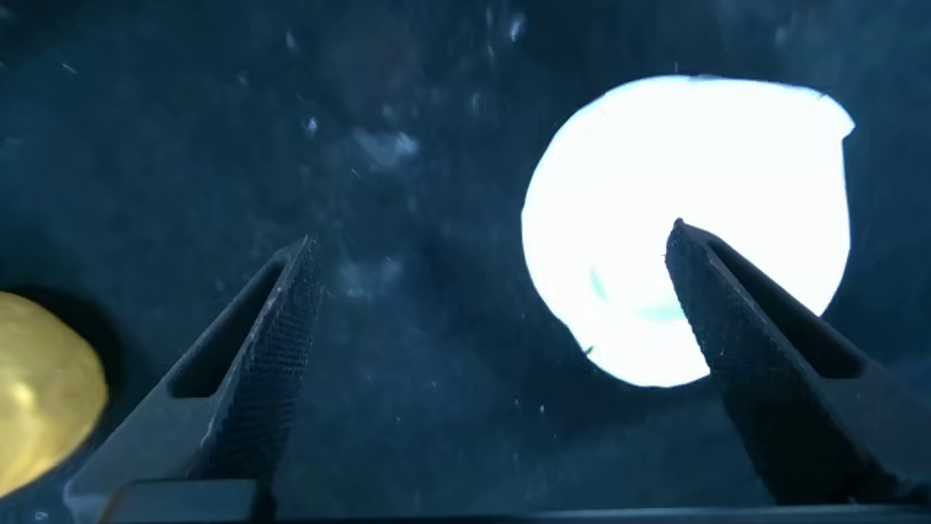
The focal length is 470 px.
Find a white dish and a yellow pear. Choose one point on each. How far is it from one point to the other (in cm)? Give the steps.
White dish: pixel (728, 189), depth ≈ 15.1 cm
Yellow pear: pixel (42, 401), depth ≈ 15.7 cm
Difference across the image ≈ 23.7 cm
Depth difference = 15.7 − 15.1 = 0.6 cm
Straight-line distance = √(difference across the image² + depth difference²) = √(23.7² + 0.6²) = 23.7 cm
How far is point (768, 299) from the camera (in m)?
0.093
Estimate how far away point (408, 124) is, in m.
0.169
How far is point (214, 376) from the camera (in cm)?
7.8
